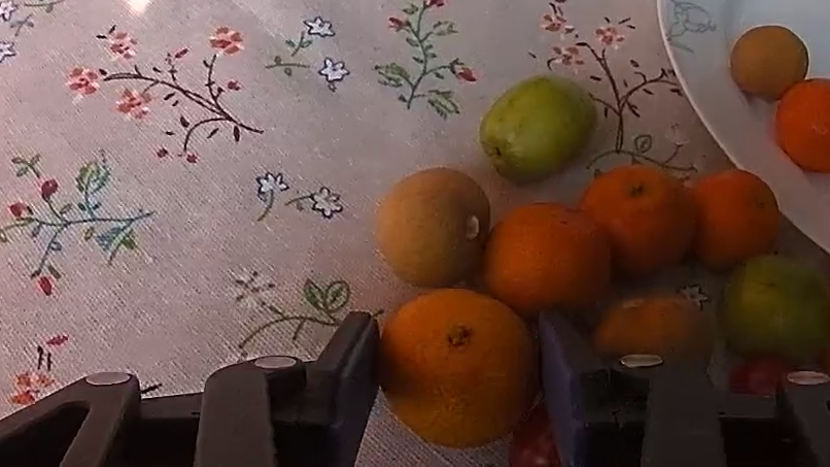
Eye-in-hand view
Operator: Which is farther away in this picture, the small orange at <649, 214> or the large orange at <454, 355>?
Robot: Out of the small orange at <649, 214> and the large orange at <454, 355>, the one further from the camera is the small orange.
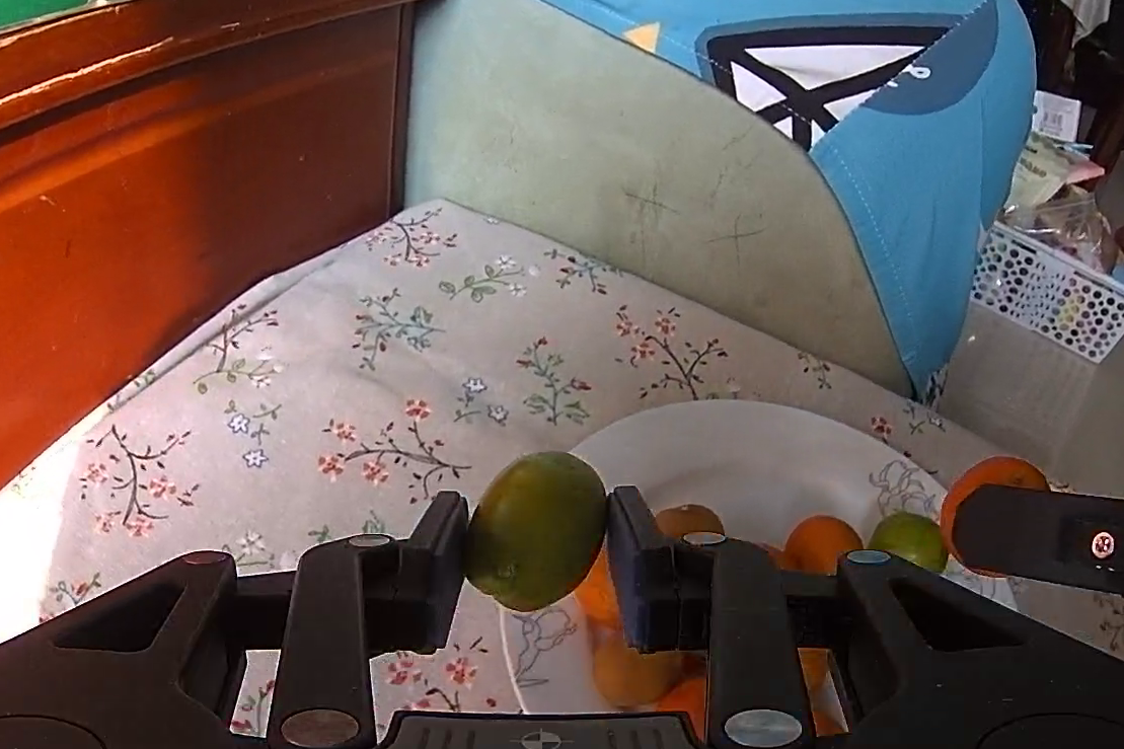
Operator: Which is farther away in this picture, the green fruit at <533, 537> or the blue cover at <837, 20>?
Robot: Out of the green fruit at <533, 537> and the blue cover at <837, 20>, the one further from the camera is the blue cover.
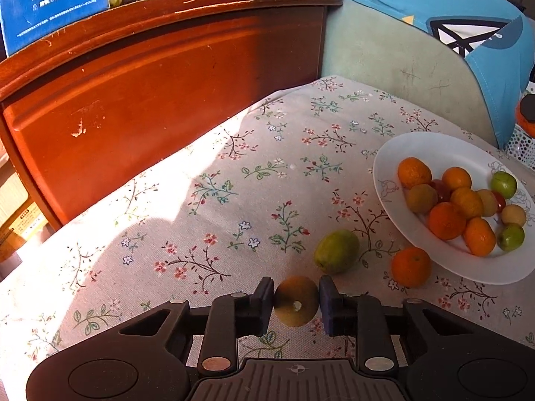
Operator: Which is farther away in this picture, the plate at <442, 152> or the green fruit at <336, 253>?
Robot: Out of the plate at <442, 152> and the green fruit at <336, 253>, the one further from the camera is the plate.
